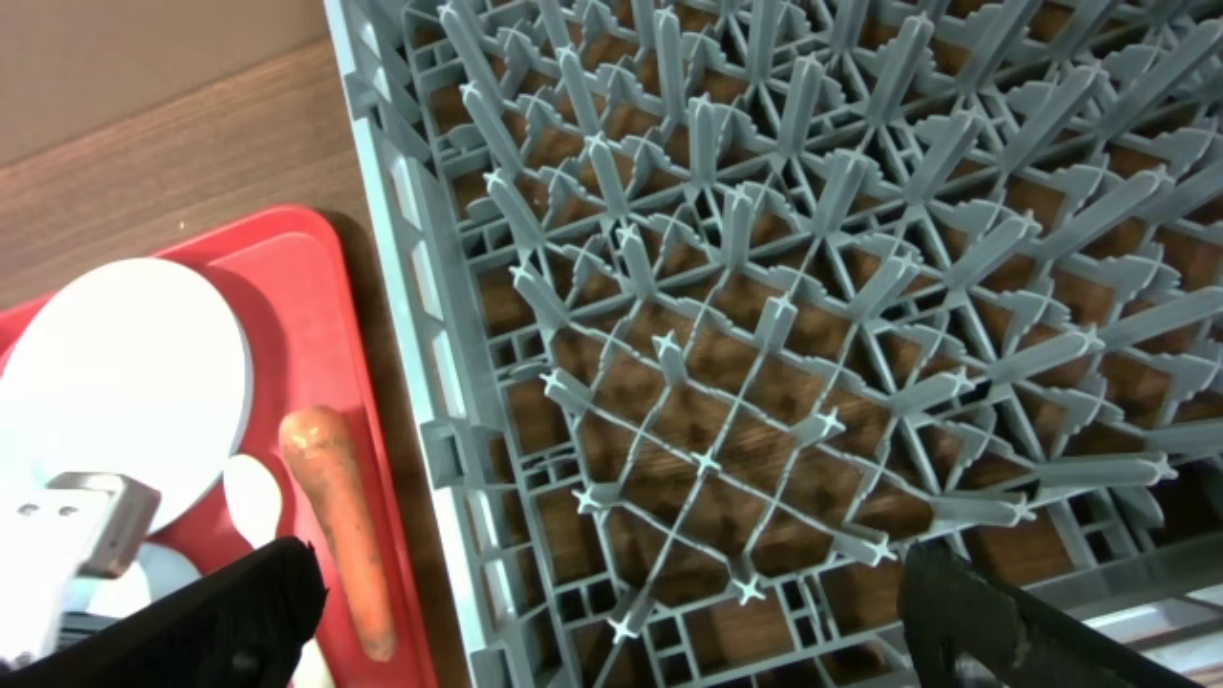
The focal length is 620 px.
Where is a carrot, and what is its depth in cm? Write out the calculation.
Pixel: (316, 442)
Endpoints: (304, 412), (393, 650)
Apparent span = sqrt((393 - 304)**2 + (650 - 412)**2) = 254 px
True span ~ 14.0 cm
Depth = focal length * true span / apparent span = 620 * 14.0 / 254 = 34.2 cm
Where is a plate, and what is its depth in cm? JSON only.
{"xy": [125, 383], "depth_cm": 41.0}
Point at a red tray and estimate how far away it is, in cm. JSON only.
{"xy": [270, 258], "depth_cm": 41.5}
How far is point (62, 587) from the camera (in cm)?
25.3
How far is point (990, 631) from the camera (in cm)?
7.3
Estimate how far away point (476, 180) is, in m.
0.393
